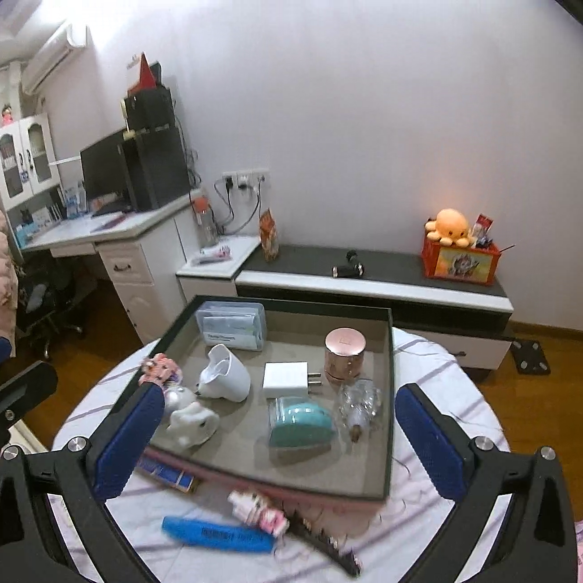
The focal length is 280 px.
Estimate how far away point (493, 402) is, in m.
0.91
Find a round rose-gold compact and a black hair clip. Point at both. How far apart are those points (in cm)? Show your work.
Round rose-gold compact: pixel (344, 343), depth ≈ 29.8 cm
Black hair clip: pixel (299, 527), depth ≈ 18.4 cm
Difference across the image ≈ 16.1 cm
Depth difference = 29.8 − 18.4 = 11.4 cm
Distance = √(difference across the image² + depth difference²) = √(16.1² + 11.4²) = 19.7 cm
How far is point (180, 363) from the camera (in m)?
0.36
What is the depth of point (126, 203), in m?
1.29
